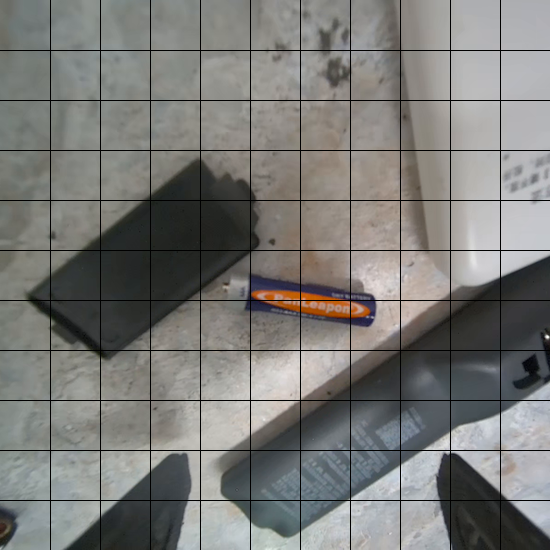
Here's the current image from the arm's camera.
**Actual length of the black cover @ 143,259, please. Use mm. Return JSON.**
{"estimate_mm": 58}

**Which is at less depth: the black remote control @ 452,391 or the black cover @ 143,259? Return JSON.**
{"estimate": "black cover"}

